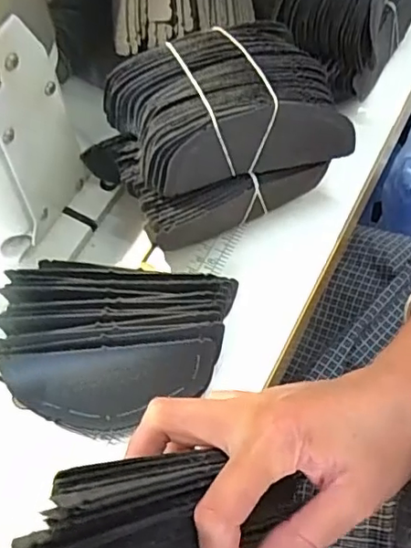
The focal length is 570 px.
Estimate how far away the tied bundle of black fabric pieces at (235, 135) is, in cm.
35.8
